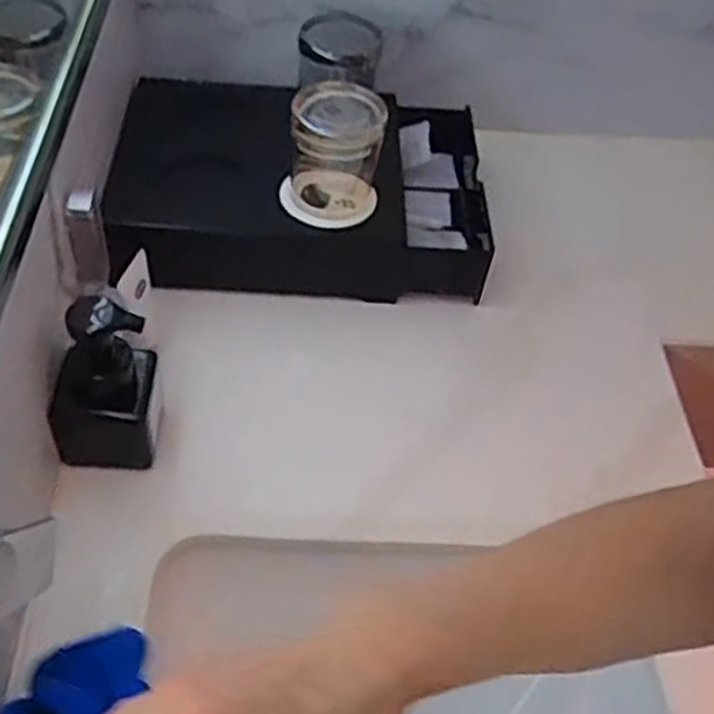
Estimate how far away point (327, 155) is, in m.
0.663
